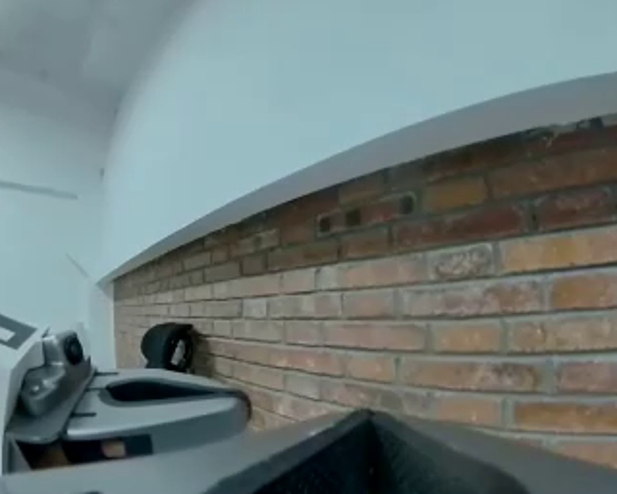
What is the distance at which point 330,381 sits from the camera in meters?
0.56

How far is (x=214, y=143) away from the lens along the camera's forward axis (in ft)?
2.34

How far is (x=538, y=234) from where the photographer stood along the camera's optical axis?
0.32 metres

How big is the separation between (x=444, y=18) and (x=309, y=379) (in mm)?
689

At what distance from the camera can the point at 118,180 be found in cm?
161.1

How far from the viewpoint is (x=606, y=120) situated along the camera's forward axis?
0.26m

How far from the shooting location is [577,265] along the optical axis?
0.920 feet

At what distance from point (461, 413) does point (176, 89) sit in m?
1.31

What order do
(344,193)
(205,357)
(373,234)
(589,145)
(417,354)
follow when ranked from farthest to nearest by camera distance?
(205,357)
(344,193)
(373,234)
(417,354)
(589,145)

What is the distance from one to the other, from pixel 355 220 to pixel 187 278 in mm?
768

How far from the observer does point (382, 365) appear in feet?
1.57

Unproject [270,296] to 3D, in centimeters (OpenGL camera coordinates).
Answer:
(-9.4, -11.9, -72.3)

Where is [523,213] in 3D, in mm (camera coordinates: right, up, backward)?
(302, 55, -344)

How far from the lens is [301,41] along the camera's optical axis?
0.54 m

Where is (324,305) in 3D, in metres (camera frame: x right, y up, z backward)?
(0.031, -0.120, -0.594)

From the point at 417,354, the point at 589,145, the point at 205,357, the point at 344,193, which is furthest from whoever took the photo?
the point at 205,357

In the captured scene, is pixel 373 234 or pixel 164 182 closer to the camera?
pixel 373 234

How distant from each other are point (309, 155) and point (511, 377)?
0.46 meters

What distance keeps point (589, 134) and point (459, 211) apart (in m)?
0.23

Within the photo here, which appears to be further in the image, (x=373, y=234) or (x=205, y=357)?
(x=205, y=357)

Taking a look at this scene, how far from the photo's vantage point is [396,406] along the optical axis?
445mm

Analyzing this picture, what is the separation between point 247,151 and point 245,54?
300 mm

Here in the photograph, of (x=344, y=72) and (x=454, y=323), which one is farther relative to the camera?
(x=344, y=72)
